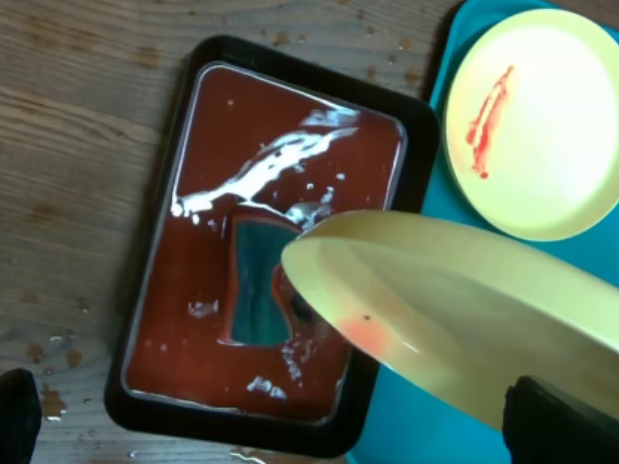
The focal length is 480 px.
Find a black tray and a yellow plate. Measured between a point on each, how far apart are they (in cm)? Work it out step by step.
Black tray: at (322, 439), depth ≈ 37.7 cm
Yellow plate: at (544, 100), depth ≈ 40.9 cm
Difference in the image plane ≈ 33.6 cm
Depth difference = 40.9 - 37.7 = 3.2 cm
Total distance = √(difference in the image plane² + depth difference²) = √(33.6² + 3.2²) = 33.8 cm
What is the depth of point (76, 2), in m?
0.33
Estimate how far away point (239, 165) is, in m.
0.36
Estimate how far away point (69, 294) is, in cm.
34.3
